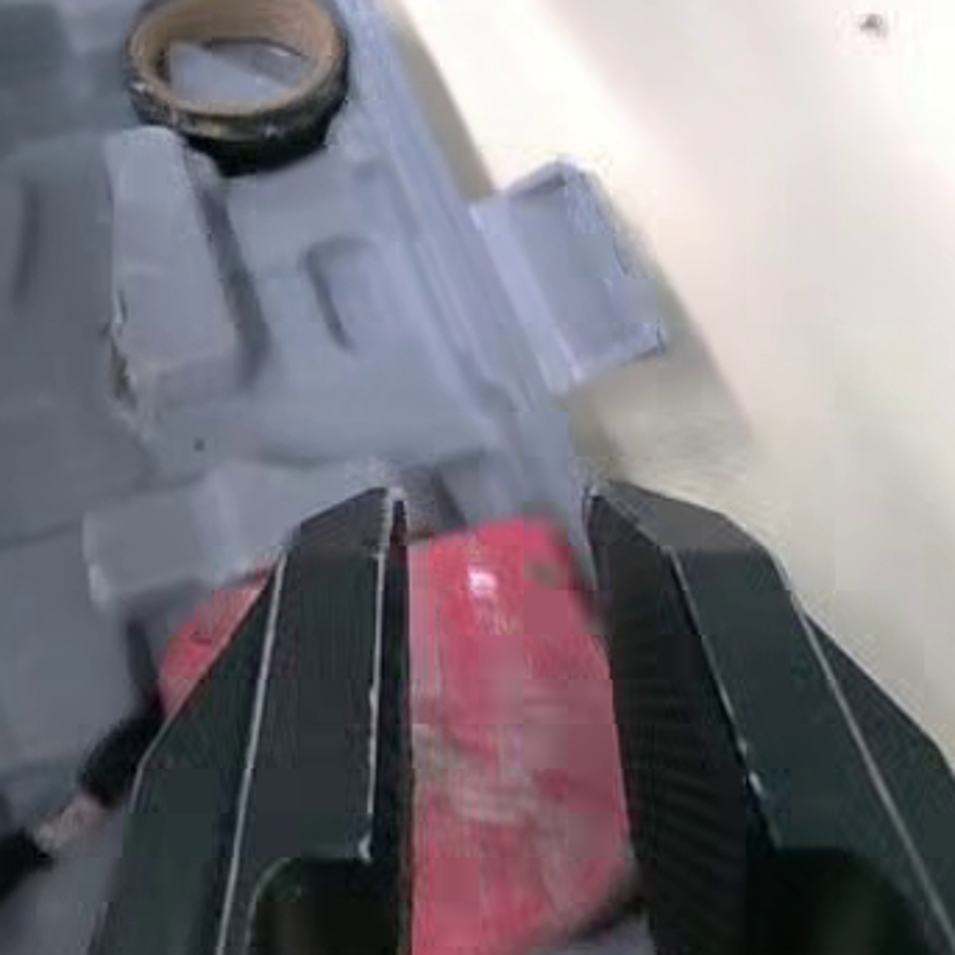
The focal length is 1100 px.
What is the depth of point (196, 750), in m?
0.065
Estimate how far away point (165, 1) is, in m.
0.210
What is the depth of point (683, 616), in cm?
7.2
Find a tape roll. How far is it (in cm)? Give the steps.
Pixel: (263, 135)
Opposite edges: (129, 76), (346, 76)
Apparent size = 346 - 129 = 217 px
Actual size: about 4.0 cm
Distance from the camera = focal length * actual size / apparent size = 1100 * 4.0 / 217 = 20.3 cm
